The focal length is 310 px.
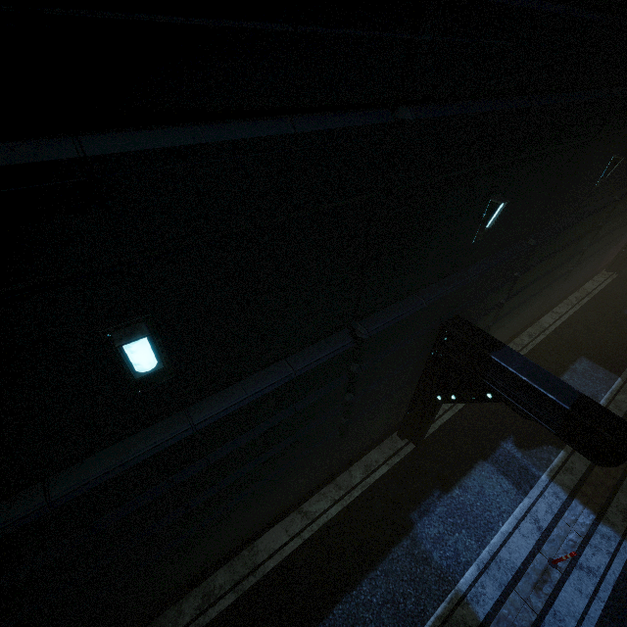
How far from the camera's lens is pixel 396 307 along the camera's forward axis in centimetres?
582

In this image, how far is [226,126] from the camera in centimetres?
229

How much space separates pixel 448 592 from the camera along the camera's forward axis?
732 cm

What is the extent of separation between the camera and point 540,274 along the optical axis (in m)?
9.98

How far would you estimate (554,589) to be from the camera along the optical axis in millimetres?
7445

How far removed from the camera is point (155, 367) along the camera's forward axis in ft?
10.6

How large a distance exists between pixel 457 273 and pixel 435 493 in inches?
251

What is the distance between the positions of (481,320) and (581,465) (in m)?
5.78

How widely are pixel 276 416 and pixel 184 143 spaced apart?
411 centimetres

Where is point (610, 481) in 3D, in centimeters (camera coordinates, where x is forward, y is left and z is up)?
(934, -886, -501)

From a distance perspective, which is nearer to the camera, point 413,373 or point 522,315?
point 413,373

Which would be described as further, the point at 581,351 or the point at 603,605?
the point at 581,351

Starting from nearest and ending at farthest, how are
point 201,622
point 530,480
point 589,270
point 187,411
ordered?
point 187,411 → point 201,622 → point 530,480 → point 589,270

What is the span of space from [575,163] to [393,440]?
874 cm

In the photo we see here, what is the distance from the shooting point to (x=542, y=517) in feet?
28.1

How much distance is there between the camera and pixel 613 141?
7.82 metres

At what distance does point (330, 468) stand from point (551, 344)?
1139 cm

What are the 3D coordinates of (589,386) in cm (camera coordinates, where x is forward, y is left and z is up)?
(1202, -1058, -280)

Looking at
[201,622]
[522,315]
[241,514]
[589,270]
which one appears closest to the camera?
[241,514]

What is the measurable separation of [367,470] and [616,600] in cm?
616

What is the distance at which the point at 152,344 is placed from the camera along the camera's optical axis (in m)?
3.01

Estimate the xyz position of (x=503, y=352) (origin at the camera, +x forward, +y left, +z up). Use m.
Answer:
(6.40, -3.87, -0.79)
